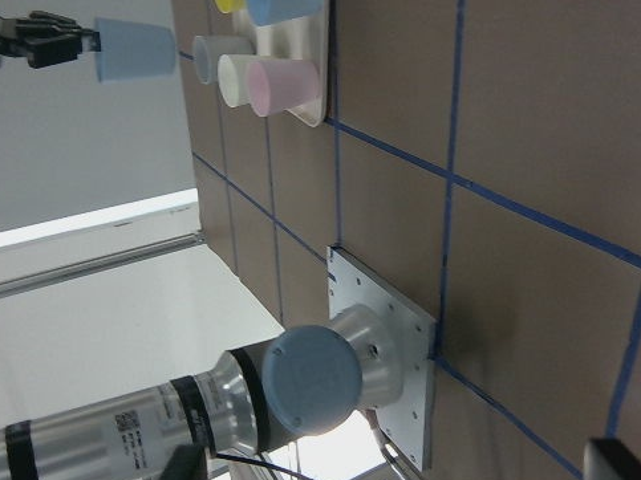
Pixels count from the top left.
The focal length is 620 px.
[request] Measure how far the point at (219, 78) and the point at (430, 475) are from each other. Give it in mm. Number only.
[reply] 657
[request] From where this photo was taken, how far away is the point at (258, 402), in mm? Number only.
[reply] 657
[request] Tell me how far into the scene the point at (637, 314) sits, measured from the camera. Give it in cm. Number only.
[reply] 48.5
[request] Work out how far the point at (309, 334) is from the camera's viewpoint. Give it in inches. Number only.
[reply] 27.3
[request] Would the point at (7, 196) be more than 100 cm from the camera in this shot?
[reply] Yes.
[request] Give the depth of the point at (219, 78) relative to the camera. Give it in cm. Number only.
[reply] 94.1
